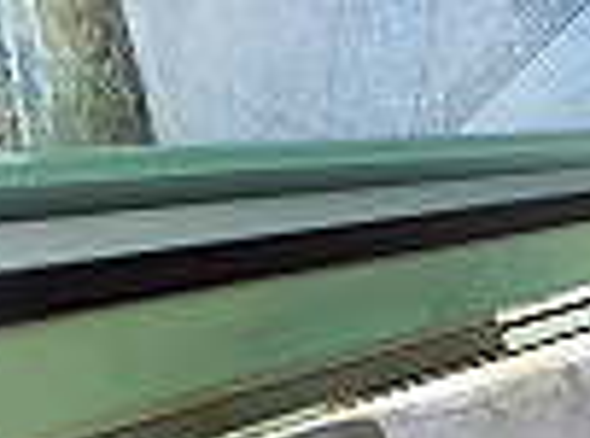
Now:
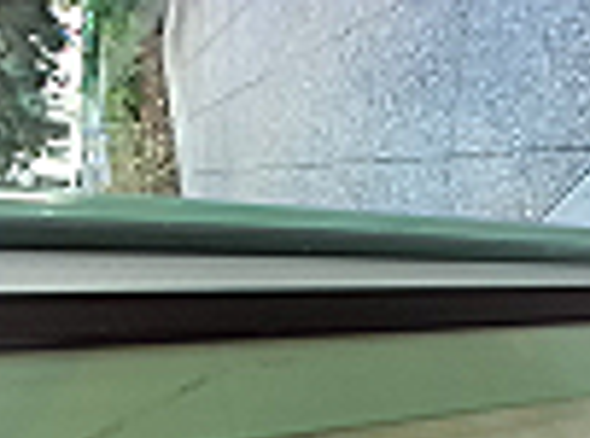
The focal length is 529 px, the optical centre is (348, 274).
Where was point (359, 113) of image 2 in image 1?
out of view
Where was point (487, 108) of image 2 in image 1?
out of view
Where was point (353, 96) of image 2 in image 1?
out of view
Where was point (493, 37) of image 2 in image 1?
out of view
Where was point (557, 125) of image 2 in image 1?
out of view
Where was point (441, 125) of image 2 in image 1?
out of view
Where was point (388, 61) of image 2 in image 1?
out of view
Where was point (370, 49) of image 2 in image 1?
out of view
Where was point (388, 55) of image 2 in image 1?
out of view
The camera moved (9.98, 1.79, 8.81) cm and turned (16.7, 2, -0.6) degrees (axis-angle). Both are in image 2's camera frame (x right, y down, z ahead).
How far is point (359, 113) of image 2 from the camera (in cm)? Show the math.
Same point in image 1: out of view, so can't triangulate
Estimated depth ≈ 180.6 cm
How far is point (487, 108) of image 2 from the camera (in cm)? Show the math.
Same point in image 1: out of view, so can't triangulate
Estimated depth ≈ 135.9 cm
